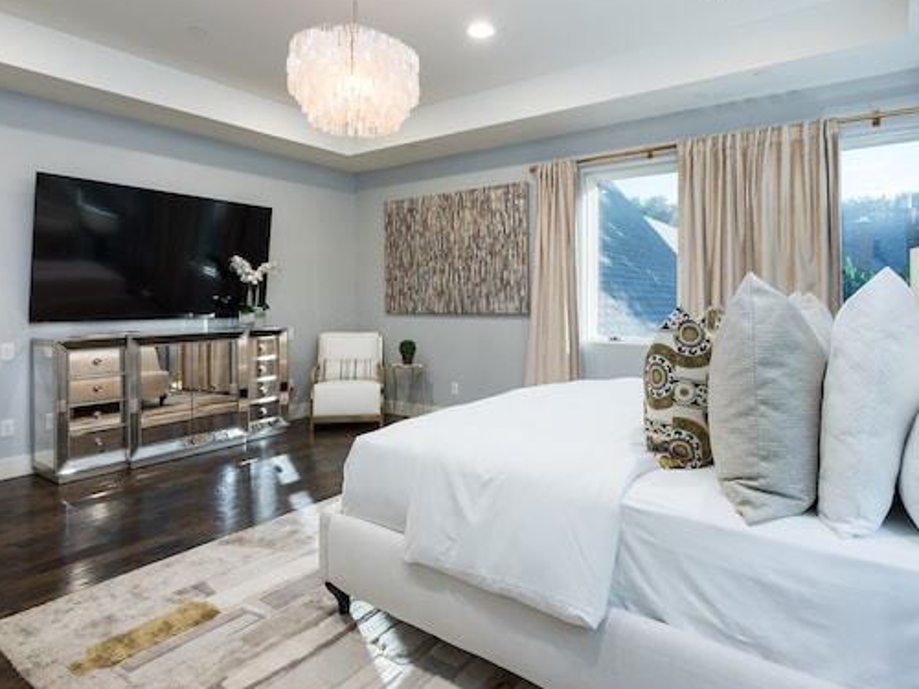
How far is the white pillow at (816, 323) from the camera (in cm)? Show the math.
Edge pixels: (790, 294), (828, 350)
Real span ≈ 22.3 cm
Span in the image = sqrt((828 - 790)^2 + (350 - 294)^2) = 68 px
Focal length ≈ 570 px
Depth = focal length * real span / span in the image = 570 * 22.3 / 68 = 186.9 cm
